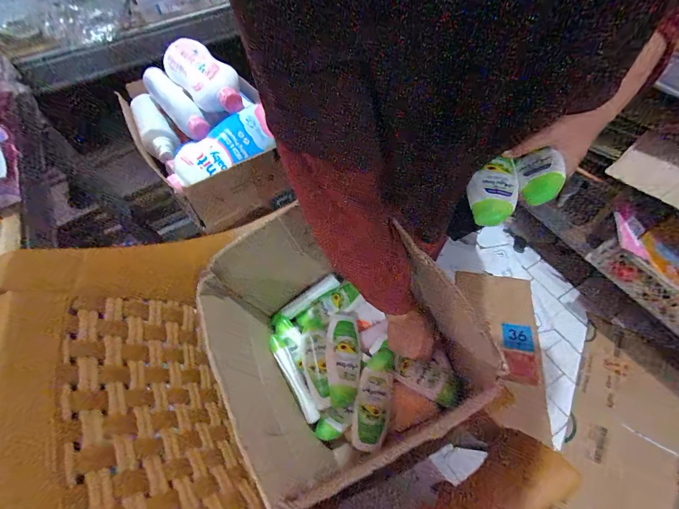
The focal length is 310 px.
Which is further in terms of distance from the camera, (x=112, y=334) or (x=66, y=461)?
(x=112, y=334)

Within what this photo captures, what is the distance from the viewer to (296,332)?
0.642 meters

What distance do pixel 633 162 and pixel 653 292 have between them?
335 mm

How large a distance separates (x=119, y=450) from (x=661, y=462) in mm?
1324

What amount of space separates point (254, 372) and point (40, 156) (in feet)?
1.960

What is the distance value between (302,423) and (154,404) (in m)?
0.255

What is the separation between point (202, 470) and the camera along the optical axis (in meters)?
0.386

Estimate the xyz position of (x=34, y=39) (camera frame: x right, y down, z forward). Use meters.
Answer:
(-0.633, -0.446, 0.642)

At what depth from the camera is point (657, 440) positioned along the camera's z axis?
0.907 meters

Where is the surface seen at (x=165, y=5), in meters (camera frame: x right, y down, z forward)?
(-0.408, -0.584, 0.726)

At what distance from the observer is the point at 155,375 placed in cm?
41.8

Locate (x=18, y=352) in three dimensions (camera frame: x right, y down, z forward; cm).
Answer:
(-31.1, 9.4, 29.9)

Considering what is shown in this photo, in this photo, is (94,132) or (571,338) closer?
(94,132)

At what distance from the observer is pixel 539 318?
1.104 meters

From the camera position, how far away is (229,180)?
54.7cm

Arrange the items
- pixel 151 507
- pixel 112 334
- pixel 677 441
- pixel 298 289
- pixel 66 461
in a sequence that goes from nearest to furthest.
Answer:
pixel 66 461
pixel 151 507
pixel 112 334
pixel 298 289
pixel 677 441

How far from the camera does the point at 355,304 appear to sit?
0.651m

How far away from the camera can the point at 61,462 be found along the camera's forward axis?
0.907ft

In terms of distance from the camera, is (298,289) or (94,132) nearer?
(298,289)

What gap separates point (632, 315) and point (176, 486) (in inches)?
53.88

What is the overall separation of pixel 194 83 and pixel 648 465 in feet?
4.911

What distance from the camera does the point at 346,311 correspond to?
0.644 meters

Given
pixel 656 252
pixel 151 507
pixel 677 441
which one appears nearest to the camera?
pixel 151 507
